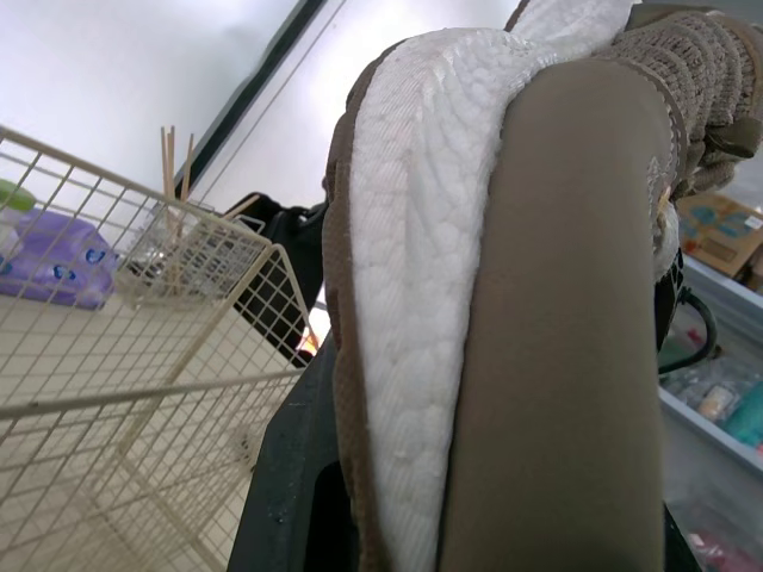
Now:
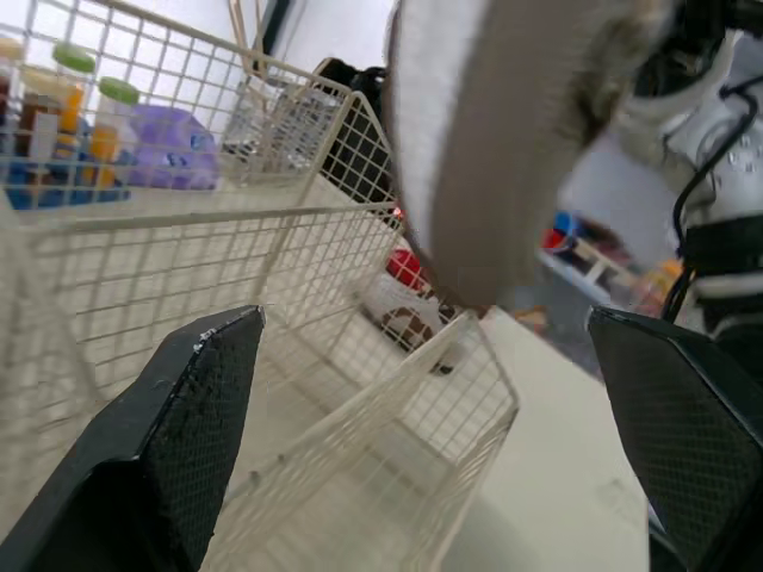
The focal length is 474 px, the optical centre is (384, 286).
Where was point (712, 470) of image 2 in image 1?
on the gripper
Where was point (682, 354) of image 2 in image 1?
on the gripper
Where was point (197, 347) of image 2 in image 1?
on the gripper
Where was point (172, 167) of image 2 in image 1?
[56, 279]
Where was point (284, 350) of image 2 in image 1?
[141, 523]
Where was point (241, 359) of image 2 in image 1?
on the gripper
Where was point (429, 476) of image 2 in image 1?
out of view
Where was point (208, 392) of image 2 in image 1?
on the gripper
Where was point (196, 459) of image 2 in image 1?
on the gripper
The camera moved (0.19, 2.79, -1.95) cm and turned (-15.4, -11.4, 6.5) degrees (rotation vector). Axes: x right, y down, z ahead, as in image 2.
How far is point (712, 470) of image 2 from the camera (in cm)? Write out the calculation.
Match in image 1: it moves with the camera, so can't triangulate
Depth ≈ 6.4 cm
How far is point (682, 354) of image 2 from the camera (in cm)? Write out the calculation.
Match in image 1: it moves with the camera, so can't triangulate
Depth ≈ 7.0 cm
